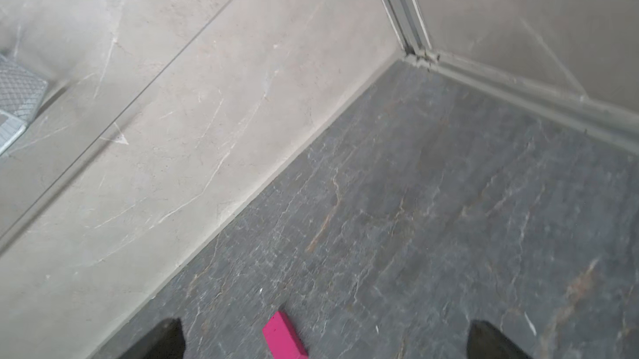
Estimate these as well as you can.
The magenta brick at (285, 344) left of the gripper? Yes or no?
yes
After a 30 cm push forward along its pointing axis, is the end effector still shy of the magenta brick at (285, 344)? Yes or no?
no
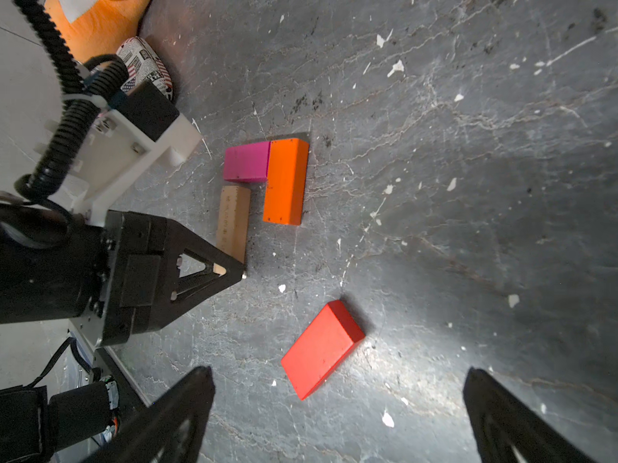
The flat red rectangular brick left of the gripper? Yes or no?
yes
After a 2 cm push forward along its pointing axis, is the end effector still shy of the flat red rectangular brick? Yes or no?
yes
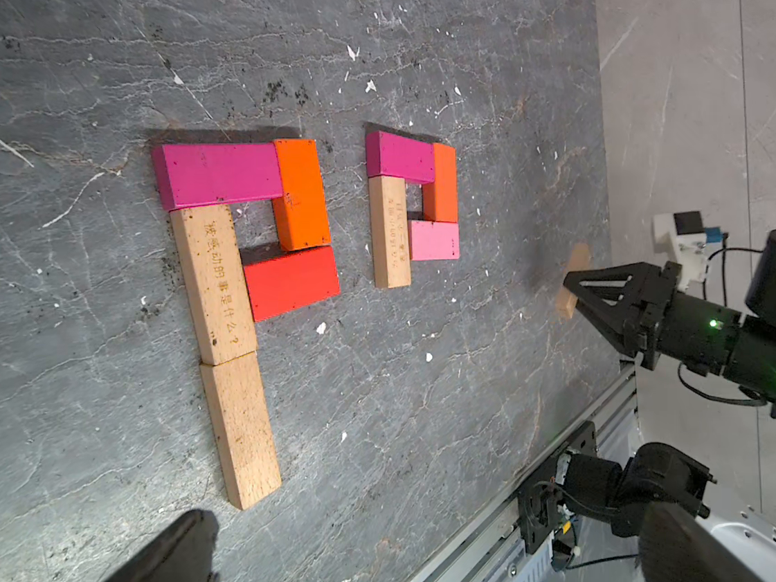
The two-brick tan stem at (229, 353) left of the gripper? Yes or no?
yes
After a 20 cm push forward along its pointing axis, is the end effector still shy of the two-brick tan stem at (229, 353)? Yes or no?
no
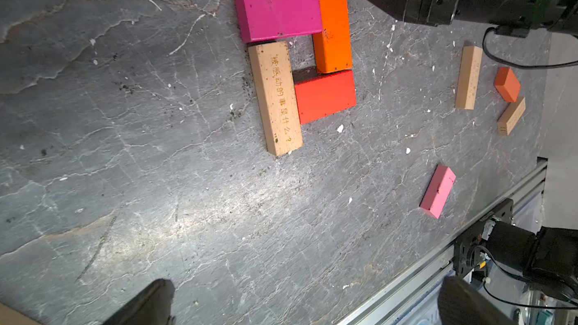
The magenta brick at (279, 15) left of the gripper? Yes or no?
yes
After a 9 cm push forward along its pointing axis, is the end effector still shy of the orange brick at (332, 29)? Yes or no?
yes
